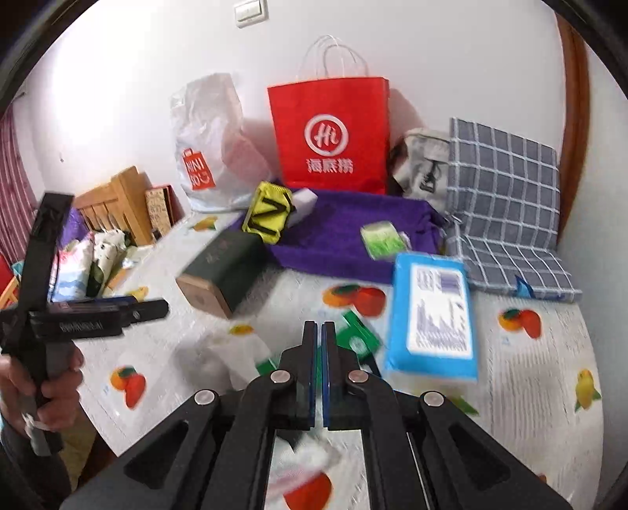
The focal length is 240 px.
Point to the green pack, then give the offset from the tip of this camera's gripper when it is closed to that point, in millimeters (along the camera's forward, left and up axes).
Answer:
(358, 339), offset (128, -43, -44)

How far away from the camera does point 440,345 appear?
188 mm

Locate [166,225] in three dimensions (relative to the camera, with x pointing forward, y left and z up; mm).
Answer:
(825, 616, 165)

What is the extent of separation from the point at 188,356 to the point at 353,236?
31.8cm

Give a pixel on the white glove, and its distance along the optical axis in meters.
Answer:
(231, 357), 0.220 meters

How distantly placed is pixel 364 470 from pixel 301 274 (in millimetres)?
274

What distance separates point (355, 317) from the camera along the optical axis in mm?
281

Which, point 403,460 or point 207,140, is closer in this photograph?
point 403,460

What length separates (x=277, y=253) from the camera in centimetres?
35.8

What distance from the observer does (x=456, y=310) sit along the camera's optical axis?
0.213 metres

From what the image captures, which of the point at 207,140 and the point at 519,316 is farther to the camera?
the point at 207,140

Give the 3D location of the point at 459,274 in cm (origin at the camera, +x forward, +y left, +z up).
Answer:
(24.7, -16.3, -0.9)

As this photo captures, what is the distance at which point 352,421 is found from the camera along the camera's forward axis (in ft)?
0.215

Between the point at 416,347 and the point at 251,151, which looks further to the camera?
the point at 251,151

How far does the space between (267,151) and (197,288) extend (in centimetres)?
46.3

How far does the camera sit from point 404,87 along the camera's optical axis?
39.9cm

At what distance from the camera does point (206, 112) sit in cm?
37.0

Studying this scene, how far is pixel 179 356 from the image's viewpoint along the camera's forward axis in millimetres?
261

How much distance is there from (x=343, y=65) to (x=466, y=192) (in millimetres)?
383
